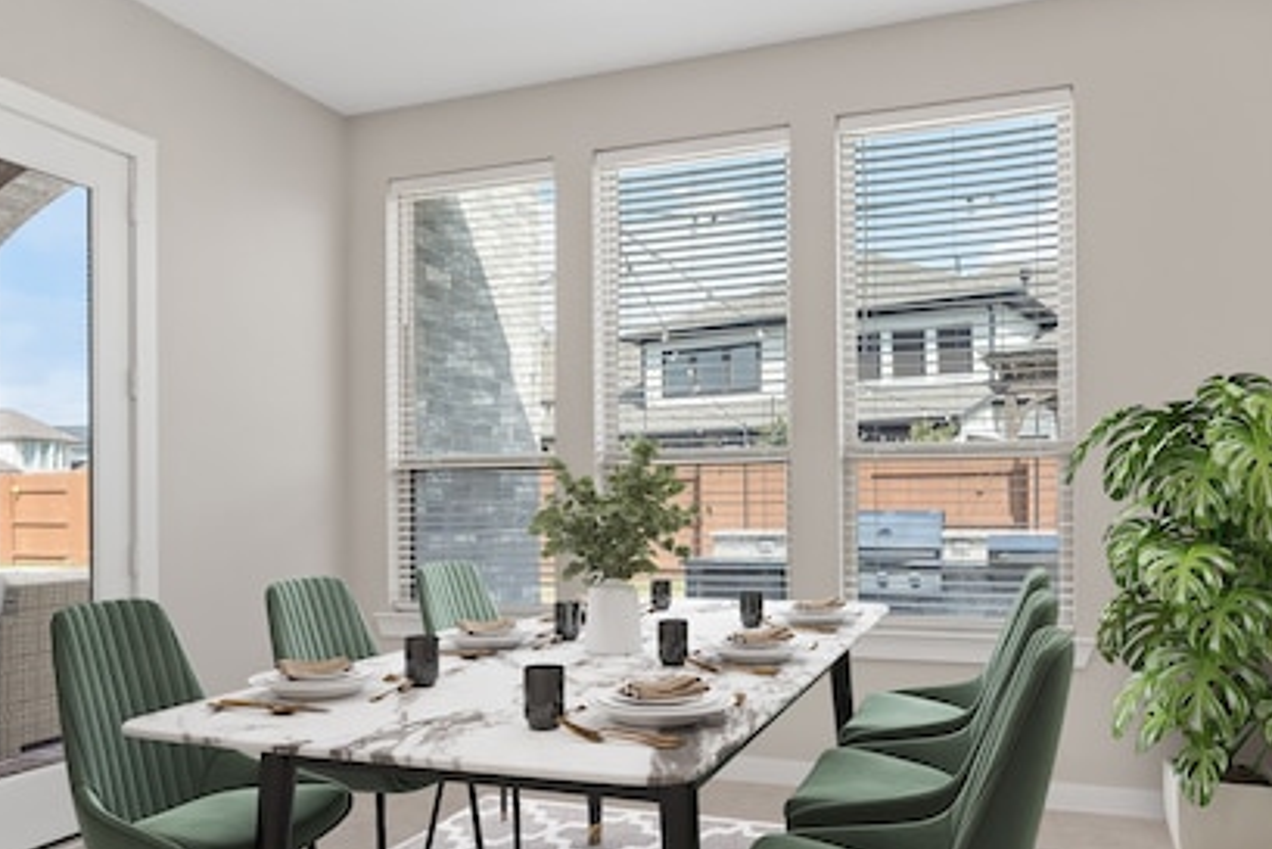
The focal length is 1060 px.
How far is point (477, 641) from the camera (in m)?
2.643
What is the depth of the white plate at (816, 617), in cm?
297.3
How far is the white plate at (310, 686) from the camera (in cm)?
207.0
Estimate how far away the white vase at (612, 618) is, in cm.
254.7
